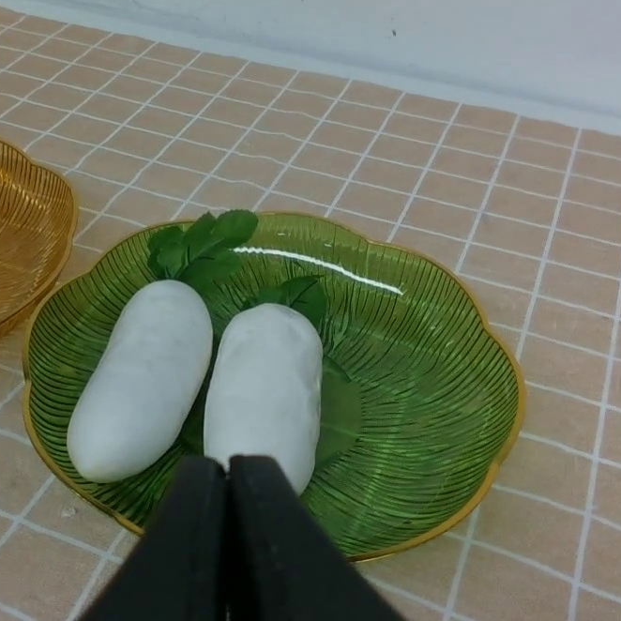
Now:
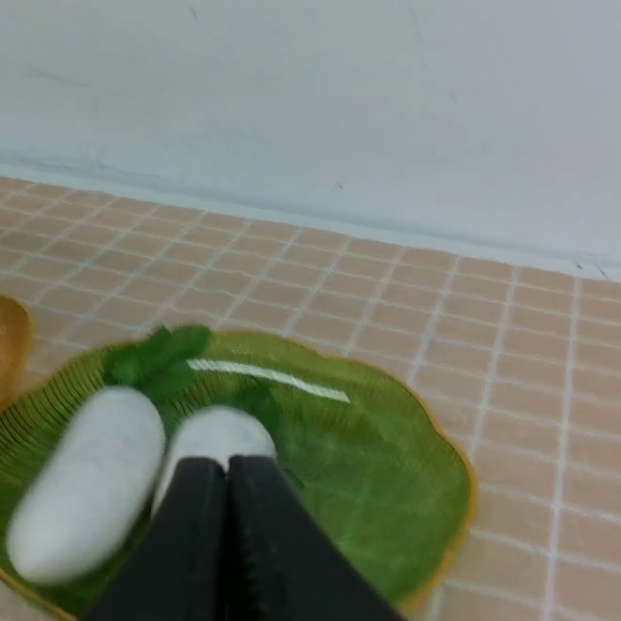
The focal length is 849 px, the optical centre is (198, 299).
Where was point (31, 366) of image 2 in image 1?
[77, 242]
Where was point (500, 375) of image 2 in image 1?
[554, 258]
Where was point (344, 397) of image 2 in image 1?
[391, 286]
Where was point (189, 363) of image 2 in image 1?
[235, 250]
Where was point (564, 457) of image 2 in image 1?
[614, 352]
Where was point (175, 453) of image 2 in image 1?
[224, 351]
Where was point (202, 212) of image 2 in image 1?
[247, 62]
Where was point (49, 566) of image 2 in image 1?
[106, 466]
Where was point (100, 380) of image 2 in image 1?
[146, 263]
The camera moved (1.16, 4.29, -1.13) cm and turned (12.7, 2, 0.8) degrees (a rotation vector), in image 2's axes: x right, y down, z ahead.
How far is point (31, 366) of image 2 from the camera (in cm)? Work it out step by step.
Match in image 1: (77, 242)
Lens distortion: small
Without the rotation = (77, 242) rotated by (-12.7, -2, -0.8) degrees = (46, 434)
Shift in y = 434 - 366 = 68 px
Pixels from centre = 434 - 299 = 135 px
Depth = (focal length * move down - pixels from centre * move ahead) / shift = (849 * 4.29 - 135 * (-1.13)) / 68 = (3642.21 - (-152.55)) / 68 = 3794.76 / 68 = 55.8 cm
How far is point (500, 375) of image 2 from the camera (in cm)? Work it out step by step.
Match in image 1: (554, 258)
Lens distortion: small
Without the rotation = (554, 258) rotated by (-12.7, -2, -0.8) degrees = (525, 442)
Shift in y = 442 - 375 = 67 px
Pixels from centre = 442 - 299 = 143 px
Depth = (focal length * move down - pixels from centre * move ahead) / shift = (849 * 4.29 - 143 * (-1.13)) / 67 = (3642.21 - (-161.59)) / 67 = 3803.8 / 67 = 56.8 cm
